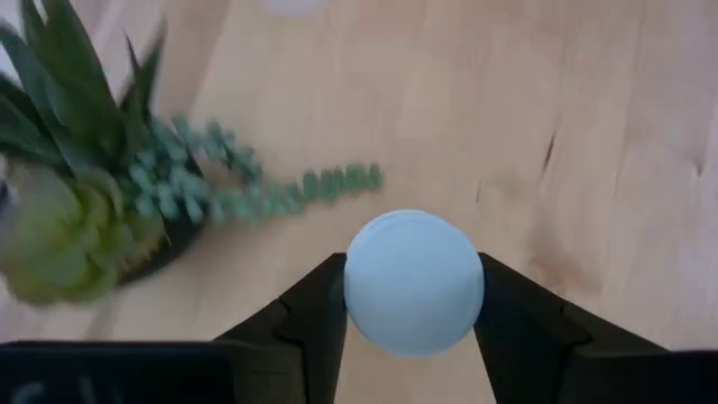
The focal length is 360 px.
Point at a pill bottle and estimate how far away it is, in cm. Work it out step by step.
Position in the image: (414, 282)
Edges: (413, 210), (413, 357)
Size in the image = 357 − 210 = 147 px
Actual size ≈ 3.6 cm
Distance from the camera = focal length × actual size ÷ size in the image = 360 × 3.6 ÷ 147 = 8.8 cm
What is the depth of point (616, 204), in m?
0.219
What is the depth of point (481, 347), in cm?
8.9
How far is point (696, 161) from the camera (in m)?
0.221
